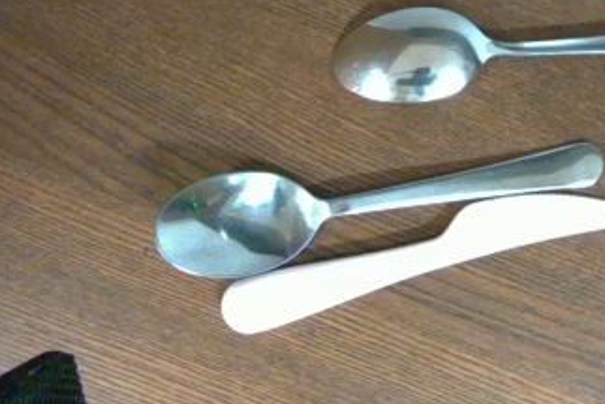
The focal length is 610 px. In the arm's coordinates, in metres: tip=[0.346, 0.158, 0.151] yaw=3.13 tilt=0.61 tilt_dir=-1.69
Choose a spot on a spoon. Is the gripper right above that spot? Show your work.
Spoon: at (408, 59)
Going straight down, the gripper lands at: (342, 306)
Gap right in the picture ≈ 0.026 m
Gap up in the picture ≈ 0.105 m
Picture right, in the arm's axes = (cos(yaw), sin(yaw)) = (cos(3.13), sin(3.13)) = (-1.000, 0.012)
Picture up, in the arm's axes = (-sin(yaw), cos(yaw)) = (-0.012, -1.000)
Move = gap right · picture right + gap up · picture up = 0.026 · (-1.000, 0.012) + 0.105 · (-0.012, -1.000) = (-0.027, -0.105) m
Goal = tip + move = (0.346, 0.158) + (-0.027, -0.105) = (0.319, 0.053) m
Length of the move = √((-0.027)² + (-0.105)²) = 0.108 m
Lined up (within 0.02 m)? 0.108 ≥ 0.02, so no
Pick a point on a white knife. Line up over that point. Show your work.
White knife: at (496, 224)
Going straight down, the gripper lands at: (342, 306)
Gap right in the picture ≈ 0.066 m
Gap up in the picture ≈ 0.035 m
Picture right, in the arm's axes = (cos(yaw), sin(yaw)) = (cos(3.13), sin(3.13)) = (-1.000, 0.012)
Picture up, in the arm's axes = (-sin(yaw), cos(yaw)) = (-0.012, -1.000)
Move = gap right · picture right + gap up · picture up = 0.066 · (-1.000, 0.012) + 0.035 · (-0.012, -1.000) = (-0.066, -0.034) m
Goal = tip + move = (0.346, 0.158) + (-0.066, -0.034) = (0.280, 0.124) m
Length of the move = √((-0.066)² + (-0.034)²) = 0.074 m
Lined up before moving (within 0.02 m)? 0.074 ≥ 0.02, so no
